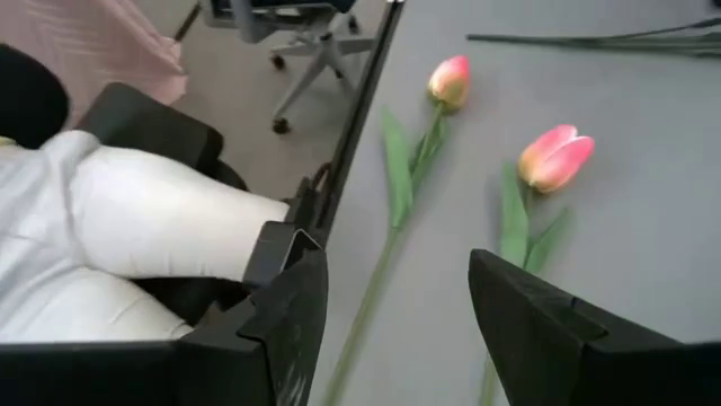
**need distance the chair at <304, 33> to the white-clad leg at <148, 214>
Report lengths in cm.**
~85.3 centimeters

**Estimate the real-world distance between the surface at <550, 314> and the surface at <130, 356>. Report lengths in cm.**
~6.6 centimeters

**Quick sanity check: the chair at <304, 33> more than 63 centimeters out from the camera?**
Yes

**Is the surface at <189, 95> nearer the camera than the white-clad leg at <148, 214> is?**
No

